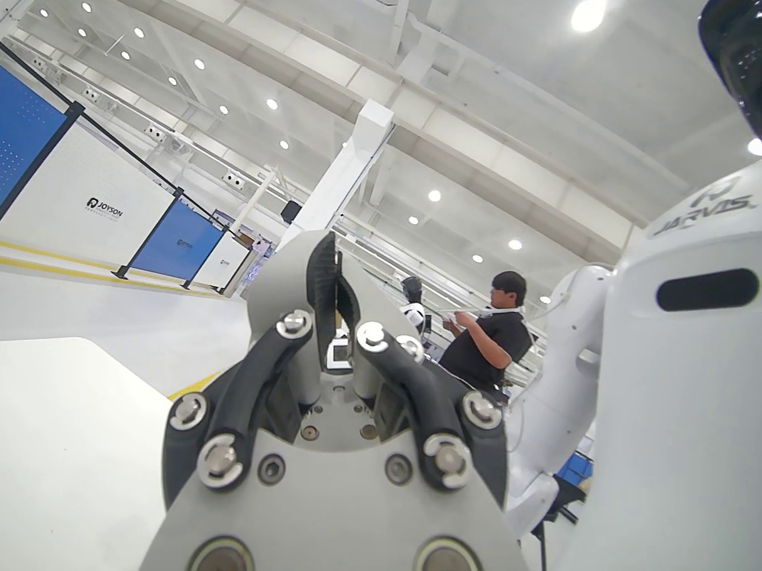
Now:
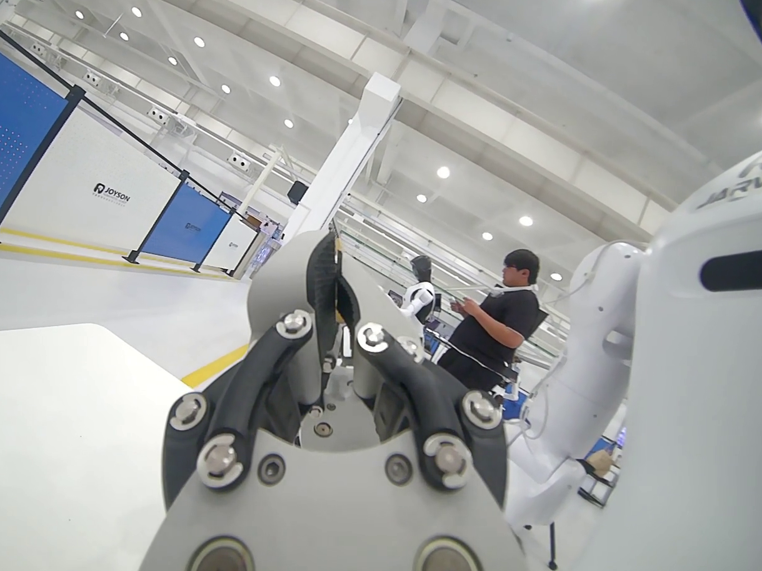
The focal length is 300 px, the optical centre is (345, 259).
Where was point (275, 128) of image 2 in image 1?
[271, 149]
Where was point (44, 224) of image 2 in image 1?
[34, 236]
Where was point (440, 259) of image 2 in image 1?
[431, 280]
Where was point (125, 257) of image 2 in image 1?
[115, 272]
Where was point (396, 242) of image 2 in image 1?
[387, 262]
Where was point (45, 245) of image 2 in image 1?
[35, 258]
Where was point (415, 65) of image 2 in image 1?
[407, 94]
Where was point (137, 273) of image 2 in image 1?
[126, 288]
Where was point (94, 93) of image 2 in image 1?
[93, 109]
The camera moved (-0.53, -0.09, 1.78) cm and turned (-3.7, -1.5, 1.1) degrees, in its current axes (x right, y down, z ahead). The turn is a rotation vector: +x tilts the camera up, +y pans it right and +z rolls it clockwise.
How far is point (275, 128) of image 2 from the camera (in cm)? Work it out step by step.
Match in image 1: (271, 149)
Lens distortion: small
Corrected for the turn = (271, 149) rotated by (3.7, 1.5, -1.1) degrees = (275, 129)
Disparity in y = 129 - 128 = 1 px, too small to triangulate
Estimated depth ~ 620.7 cm
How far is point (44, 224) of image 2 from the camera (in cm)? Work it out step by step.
Match in image 1: (34, 236)
Lens distortion: too large to triangulate
Estimated depth ~ 212.3 cm
